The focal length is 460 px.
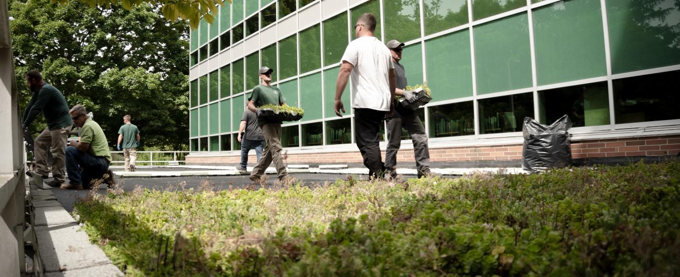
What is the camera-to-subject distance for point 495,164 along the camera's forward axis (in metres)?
9.41

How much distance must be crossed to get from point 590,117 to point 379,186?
19.8ft

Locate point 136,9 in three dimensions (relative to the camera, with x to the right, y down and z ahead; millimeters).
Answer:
(-13557, -8580, 30625)

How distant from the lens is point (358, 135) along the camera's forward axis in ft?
17.5

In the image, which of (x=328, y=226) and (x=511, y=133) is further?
(x=511, y=133)

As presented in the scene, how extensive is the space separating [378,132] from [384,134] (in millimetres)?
7031

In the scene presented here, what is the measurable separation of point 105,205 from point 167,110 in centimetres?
3058

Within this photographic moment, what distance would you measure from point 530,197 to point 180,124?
3470 cm

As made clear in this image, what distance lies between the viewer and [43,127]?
100 ft

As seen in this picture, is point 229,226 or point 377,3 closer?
point 229,226

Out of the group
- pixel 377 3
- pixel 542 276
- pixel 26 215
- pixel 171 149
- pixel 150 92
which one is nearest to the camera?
pixel 542 276

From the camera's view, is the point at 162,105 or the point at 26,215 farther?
the point at 162,105

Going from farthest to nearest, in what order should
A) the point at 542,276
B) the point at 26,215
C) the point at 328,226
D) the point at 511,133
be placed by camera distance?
the point at 511,133 → the point at 26,215 → the point at 328,226 → the point at 542,276

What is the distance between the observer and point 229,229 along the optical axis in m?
2.81

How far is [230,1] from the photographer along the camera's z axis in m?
5.17

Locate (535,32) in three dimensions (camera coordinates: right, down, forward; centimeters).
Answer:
(395, -215, 928)

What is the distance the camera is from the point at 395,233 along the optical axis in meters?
2.26

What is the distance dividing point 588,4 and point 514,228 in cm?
797

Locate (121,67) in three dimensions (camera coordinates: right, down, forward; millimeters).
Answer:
(-15036, -4880, 31688)

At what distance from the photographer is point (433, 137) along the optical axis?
11203 millimetres

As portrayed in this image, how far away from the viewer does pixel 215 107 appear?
21812 mm

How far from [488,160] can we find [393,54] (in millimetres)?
4156

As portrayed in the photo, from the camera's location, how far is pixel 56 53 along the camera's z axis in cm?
2966
